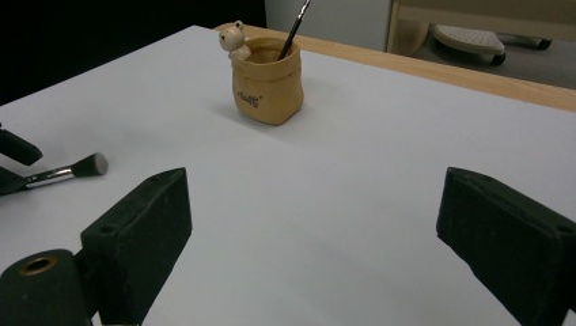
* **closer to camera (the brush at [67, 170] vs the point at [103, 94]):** brush at [67, 170]
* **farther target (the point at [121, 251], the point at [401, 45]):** point at [401, 45]
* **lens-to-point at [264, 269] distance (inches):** 8.5
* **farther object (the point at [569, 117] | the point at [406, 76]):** point at [406, 76]
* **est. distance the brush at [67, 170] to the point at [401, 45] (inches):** 64.1
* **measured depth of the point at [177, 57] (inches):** 20.4
